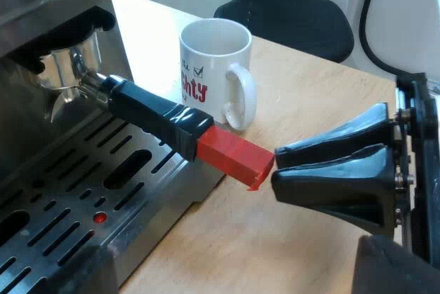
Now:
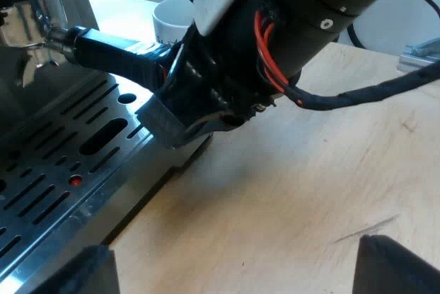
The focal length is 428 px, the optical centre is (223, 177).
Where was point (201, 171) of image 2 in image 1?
[220, 203]
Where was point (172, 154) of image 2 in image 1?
[195, 190]
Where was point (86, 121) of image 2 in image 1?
[110, 150]
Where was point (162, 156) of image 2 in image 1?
[185, 192]
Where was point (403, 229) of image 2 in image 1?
hidden
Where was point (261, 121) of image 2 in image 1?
hidden
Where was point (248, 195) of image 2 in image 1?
[266, 234]
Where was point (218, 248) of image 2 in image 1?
[236, 290]
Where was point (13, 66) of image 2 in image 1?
[41, 95]
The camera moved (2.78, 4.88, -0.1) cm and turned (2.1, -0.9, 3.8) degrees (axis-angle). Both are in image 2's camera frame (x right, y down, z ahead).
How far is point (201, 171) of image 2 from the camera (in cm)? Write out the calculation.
In image 1: (220, 203)
Lens distortion: small
With the camera's turn undone = (220, 203) rotated by (-2.1, 0.9, -3.8) degrees = (229, 219)
Shift in y = 219 - 171 = 48 px
Pixels from centre = 219 - 177 = 42 px
Depth = (focal length × move down - pixels from centre × move ahead) / shift = (428 × 4.88 - 42 × (-0.1)) / 48 = (2088.64 - (-4.2)) / 48 = 2092.84 / 48 = 43.6 cm
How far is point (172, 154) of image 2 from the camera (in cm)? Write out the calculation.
In image 1: (195, 190)
Lens distortion: small
With the camera's turn undone = (195, 190) rotated by (-2.1, 0.9, -3.8) degrees = (203, 207)
Shift in y = 207 - 154 = 53 px
Pixels from centre = 207 - 177 = 30 px
Depth = (focal length × move down - pixels from centre × move ahead) / shift = (428 × 4.88 - 30 × (-0.1)) / 53 = (2088.64 - (-3)) / 53 = 2091.64 / 53 = 39.5 cm
